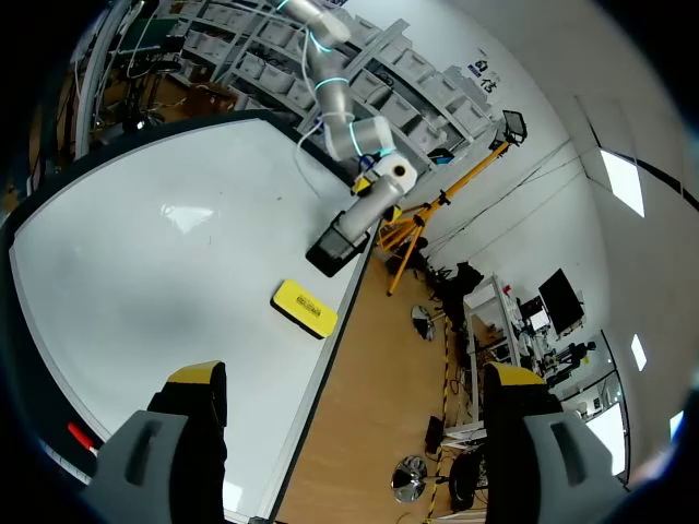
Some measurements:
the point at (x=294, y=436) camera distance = 0.25m
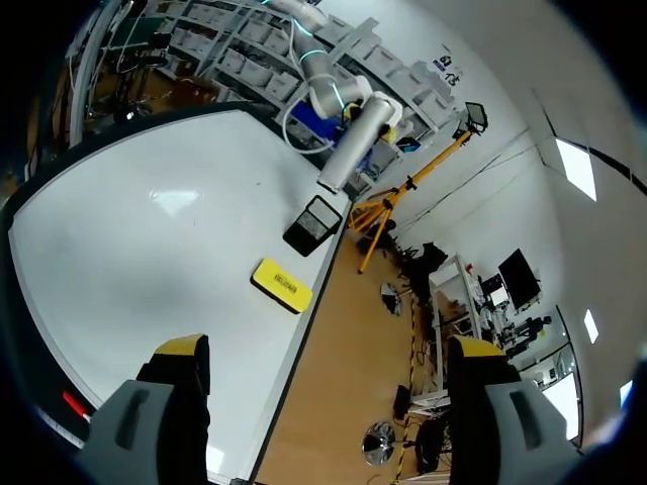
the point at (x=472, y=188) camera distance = 2.16m
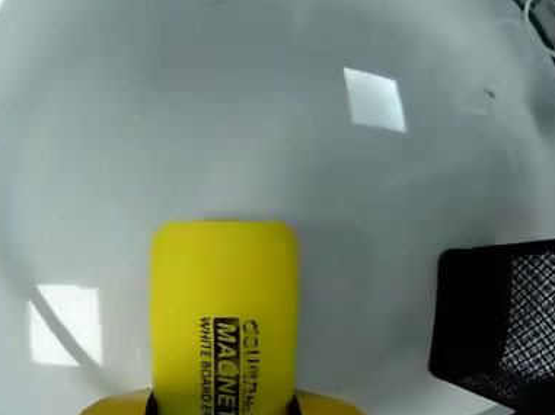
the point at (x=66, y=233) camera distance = 0.11m
